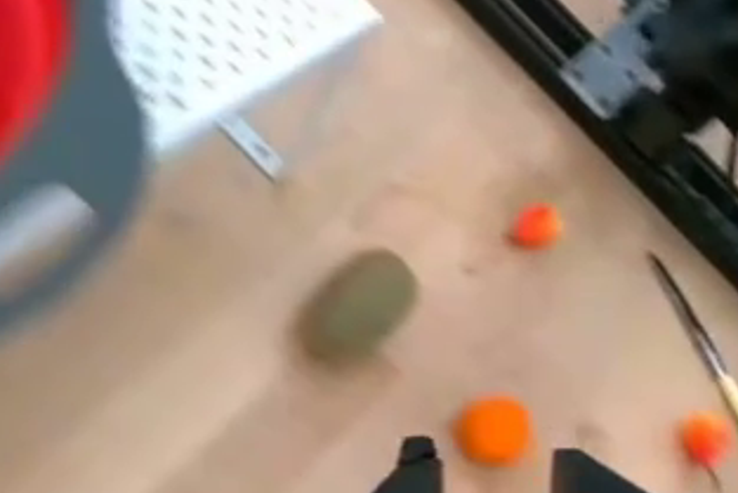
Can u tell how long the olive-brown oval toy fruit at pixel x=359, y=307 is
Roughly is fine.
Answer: ~0.07 meters
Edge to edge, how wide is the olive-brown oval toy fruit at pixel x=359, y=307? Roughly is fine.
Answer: ~0.05 meters
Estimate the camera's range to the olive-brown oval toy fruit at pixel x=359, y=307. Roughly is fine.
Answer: ~0.41 meters
